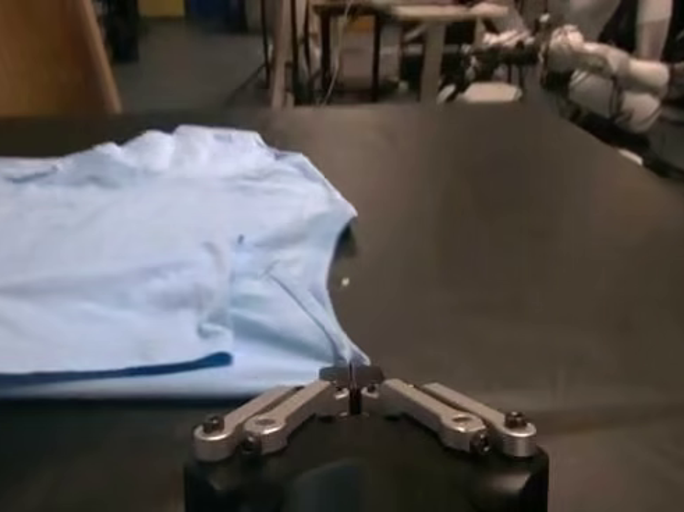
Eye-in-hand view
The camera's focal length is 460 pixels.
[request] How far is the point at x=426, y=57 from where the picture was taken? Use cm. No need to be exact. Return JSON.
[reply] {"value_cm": 159}
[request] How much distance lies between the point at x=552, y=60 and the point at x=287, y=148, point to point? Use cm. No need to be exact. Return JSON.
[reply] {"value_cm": 113}
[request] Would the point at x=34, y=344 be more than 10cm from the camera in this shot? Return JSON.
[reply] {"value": true}
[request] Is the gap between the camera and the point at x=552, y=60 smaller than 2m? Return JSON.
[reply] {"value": true}
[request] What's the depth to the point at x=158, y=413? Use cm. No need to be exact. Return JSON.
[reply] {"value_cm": 22}
